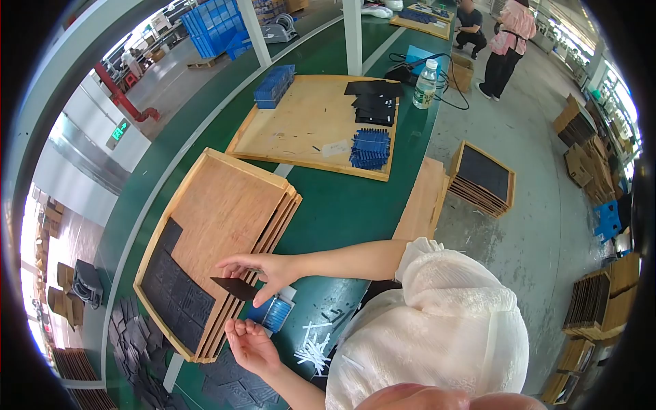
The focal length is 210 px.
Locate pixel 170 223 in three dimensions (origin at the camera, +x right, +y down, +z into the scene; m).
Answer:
(-0.423, 0.050, 0.448)

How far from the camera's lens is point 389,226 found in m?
0.454

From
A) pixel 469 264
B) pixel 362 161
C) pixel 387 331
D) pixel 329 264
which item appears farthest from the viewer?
pixel 362 161

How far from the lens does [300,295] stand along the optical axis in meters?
0.416

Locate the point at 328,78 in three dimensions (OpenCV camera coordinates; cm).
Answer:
(0.3, -45.0, 65.8)

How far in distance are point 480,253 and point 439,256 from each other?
113.9cm

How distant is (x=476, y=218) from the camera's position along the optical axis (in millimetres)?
1117

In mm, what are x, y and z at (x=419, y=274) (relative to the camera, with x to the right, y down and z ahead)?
(140, 107, 286)

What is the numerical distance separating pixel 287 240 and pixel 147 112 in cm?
276.8

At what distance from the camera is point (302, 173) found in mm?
526

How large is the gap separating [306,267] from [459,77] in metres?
2.056

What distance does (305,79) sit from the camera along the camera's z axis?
677mm

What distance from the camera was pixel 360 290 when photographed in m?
0.414

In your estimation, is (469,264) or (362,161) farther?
(362,161)

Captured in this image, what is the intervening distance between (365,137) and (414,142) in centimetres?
14.7

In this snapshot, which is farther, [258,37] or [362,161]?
[258,37]

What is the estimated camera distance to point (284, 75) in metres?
0.626

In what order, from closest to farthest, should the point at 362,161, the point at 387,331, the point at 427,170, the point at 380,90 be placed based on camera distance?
the point at 387,331 → the point at 362,161 → the point at 380,90 → the point at 427,170

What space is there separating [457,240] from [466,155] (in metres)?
0.531

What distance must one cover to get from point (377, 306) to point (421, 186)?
0.622m

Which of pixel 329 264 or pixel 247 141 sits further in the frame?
pixel 247 141

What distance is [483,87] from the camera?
1.517m

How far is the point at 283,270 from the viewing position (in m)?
0.334
